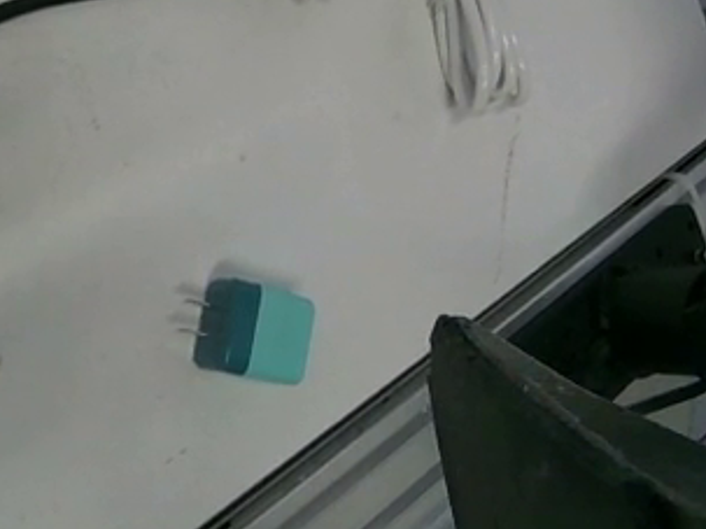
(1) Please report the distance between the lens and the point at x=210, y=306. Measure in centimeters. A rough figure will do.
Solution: about 41cm
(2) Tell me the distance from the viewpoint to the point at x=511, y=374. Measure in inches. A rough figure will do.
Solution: about 5in
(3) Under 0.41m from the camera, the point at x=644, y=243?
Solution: no
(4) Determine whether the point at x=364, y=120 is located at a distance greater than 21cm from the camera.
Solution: yes
